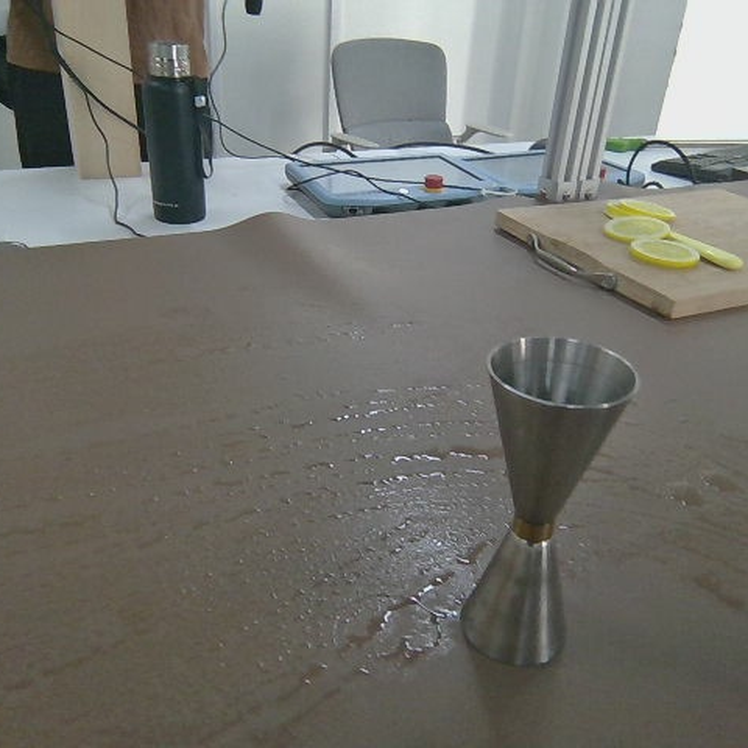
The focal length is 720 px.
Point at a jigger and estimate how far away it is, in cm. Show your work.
Position in the image: (563, 390)
Edge pixels: (481, 652), (572, 340)
Apparent size = √((572 - 481)² + (652 - 340)²) = 325 px
Physical size ≈ 12.3 cm
Depth = focal length × physical size / apparent size = 720 × 12.3 / 325 = 27.2 cm
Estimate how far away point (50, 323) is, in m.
0.485
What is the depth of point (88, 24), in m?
1.053
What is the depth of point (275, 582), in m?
0.299
